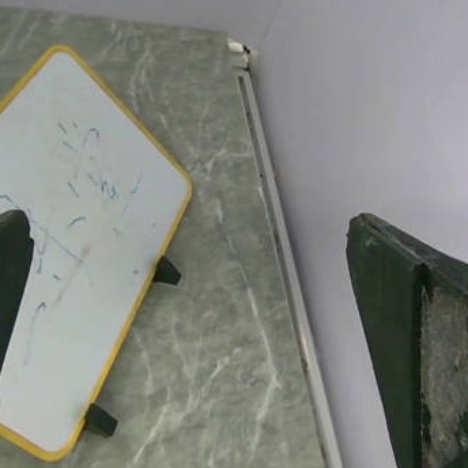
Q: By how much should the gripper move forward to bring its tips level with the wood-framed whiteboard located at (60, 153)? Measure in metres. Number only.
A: 0.221
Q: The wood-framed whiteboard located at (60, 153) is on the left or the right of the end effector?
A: left
